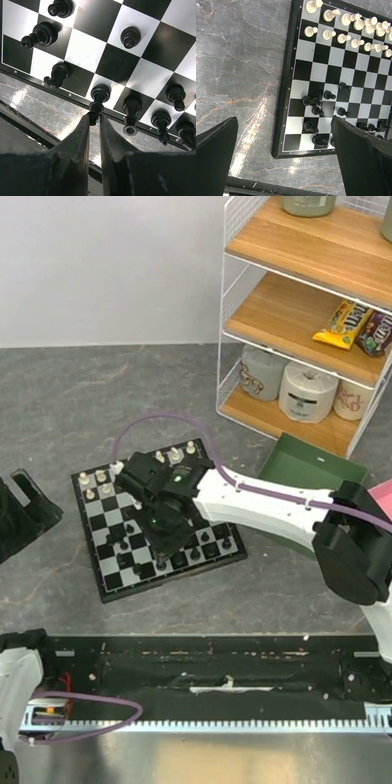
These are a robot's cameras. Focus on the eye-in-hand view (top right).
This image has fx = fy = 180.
Prompt: Judging from the image, how far is point (259, 71) from point (245, 103)? (in centimeters) Just the number.
Response: 6

Prompt: Camera-to-point (329, 46) range? (in centimeters) Just the number.
Response: 31

Prompt: So is point (391, 43) further from the camera than 60 centimetres, would you say? (yes/no)
Response: No.

Prompt: What's the difference between how far point (313, 171) is and how far point (245, 103) is from the camera? (in centimeters) Just the number.
Response: 9

Prompt: point (338, 30) or point (205, 121) nearer to camera
Response: point (205, 121)

Prompt: Is point (259, 71) less than 10 centimetres out from the lens? (yes/no)
Response: No.

Prompt: Point (313, 171) and point (205, 121): distance? (in centimeters) Just the number.
Response: 24

